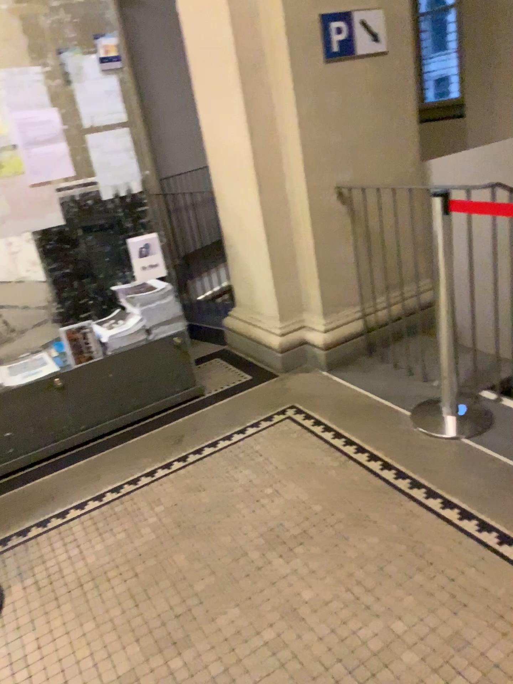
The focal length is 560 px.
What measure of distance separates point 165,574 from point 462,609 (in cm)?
96

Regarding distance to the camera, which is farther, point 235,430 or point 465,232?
point 465,232

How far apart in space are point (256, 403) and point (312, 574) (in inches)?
49.5

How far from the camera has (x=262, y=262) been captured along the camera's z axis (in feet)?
10.6

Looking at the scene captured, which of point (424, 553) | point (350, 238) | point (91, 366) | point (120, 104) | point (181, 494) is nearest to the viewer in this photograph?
point (424, 553)

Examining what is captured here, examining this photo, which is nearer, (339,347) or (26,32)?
(26,32)

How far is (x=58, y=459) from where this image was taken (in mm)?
2795

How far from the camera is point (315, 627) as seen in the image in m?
1.64

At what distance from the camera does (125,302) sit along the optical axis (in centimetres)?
298

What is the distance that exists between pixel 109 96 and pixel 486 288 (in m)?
2.76

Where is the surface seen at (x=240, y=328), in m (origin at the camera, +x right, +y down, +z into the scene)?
(-0.10, -0.04, 3.62)

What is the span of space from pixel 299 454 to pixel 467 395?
86 cm

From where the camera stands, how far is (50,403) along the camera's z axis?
2830 millimetres

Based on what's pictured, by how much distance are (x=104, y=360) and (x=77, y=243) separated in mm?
620

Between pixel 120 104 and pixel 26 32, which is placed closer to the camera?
pixel 26 32

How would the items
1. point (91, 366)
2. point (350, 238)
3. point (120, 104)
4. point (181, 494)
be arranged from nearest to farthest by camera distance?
1. point (181, 494)
2. point (120, 104)
3. point (91, 366)
4. point (350, 238)

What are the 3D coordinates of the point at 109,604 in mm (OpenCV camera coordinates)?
(-483, 892, 1863)

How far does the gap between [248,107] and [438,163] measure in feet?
5.00

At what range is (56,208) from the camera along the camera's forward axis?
262 centimetres

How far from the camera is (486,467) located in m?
2.17

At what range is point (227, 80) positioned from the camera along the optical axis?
9.46ft

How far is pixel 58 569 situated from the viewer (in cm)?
207

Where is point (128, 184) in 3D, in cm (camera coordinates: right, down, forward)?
(-63, -74, 278)
